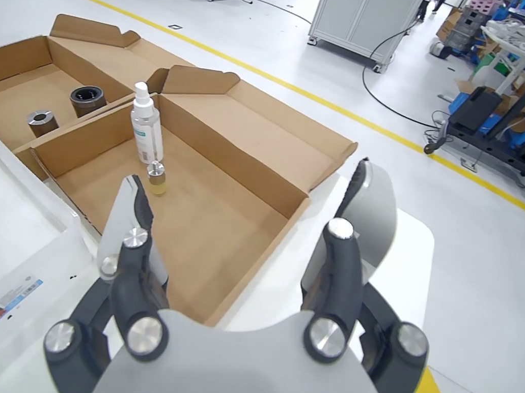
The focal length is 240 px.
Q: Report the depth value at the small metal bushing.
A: 366 mm
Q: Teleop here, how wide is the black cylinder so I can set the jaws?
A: 50 mm
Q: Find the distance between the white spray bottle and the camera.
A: 352 mm
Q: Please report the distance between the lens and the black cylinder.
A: 382 mm
